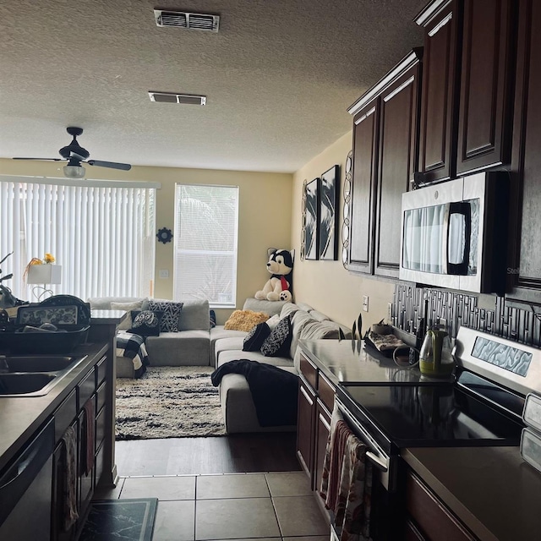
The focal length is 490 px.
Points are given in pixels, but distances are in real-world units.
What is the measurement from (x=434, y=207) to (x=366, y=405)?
77 cm

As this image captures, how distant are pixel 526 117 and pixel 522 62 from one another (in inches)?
6.4

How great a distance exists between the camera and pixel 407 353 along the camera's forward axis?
2.64 meters

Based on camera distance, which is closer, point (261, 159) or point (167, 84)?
point (167, 84)

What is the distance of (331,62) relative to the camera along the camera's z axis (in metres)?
2.77

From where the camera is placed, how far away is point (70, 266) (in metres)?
6.61

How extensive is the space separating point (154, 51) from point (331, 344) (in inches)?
77.5

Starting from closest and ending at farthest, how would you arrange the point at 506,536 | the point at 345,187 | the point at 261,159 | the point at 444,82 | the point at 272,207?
the point at 506,536 → the point at 444,82 → the point at 345,187 → the point at 261,159 → the point at 272,207

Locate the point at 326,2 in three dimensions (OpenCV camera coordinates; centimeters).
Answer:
(24, -114, 210)

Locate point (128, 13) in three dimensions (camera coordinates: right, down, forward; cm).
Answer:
(-64, -116, 223)

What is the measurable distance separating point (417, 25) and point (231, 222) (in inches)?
190

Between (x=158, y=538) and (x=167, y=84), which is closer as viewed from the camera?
(x=158, y=538)

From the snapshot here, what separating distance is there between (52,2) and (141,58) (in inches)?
26.7

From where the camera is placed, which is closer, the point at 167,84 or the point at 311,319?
the point at 167,84

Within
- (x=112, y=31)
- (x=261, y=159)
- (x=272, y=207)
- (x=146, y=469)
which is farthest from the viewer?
(x=272, y=207)

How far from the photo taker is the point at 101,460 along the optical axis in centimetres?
280

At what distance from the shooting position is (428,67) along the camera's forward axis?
1.97m

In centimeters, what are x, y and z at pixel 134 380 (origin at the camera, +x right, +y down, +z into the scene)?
(-142, 116, 519)

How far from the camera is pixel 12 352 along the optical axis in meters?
2.47

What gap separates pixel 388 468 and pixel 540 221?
0.82 m

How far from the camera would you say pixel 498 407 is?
1.77 m

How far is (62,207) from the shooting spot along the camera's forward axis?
6590 mm

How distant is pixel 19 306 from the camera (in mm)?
2717
